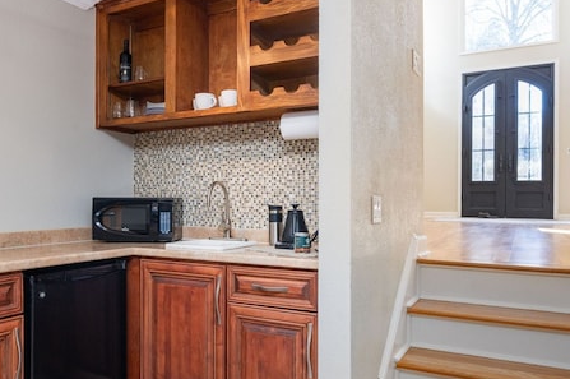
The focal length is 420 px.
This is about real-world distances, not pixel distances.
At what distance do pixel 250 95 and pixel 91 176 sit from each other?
4.21ft

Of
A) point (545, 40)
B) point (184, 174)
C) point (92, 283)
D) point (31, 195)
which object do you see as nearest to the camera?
point (92, 283)

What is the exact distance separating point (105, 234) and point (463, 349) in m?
2.13

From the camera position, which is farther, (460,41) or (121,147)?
(460,41)

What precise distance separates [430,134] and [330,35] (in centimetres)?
678

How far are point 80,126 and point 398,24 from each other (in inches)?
81.2

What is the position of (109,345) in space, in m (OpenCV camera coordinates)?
(-0.91, 0.80, 2.17)

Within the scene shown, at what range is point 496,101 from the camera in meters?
7.37

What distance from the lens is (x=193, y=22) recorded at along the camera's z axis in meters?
2.74

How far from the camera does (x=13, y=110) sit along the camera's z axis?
2387 mm

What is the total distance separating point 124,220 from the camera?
261 centimetres

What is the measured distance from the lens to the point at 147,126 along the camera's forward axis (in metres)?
2.95

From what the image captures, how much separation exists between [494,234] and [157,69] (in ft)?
11.7

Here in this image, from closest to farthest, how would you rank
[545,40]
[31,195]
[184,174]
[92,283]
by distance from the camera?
[92,283] < [31,195] < [184,174] < [545,40]

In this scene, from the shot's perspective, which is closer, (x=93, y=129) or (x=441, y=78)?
(x=93, y=129)

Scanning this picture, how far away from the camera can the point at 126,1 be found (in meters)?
2.79

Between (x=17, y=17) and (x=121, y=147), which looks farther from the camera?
(x=121, y=147)

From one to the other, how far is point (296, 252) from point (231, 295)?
1.22 ft

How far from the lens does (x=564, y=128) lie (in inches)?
273

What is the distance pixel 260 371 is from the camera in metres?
1.91

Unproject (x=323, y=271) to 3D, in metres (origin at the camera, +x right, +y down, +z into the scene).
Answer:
(0.15, 0.31, 1.62)

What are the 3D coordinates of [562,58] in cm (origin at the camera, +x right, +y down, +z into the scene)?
(456, -215, 696)

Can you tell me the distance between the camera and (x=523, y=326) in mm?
1943
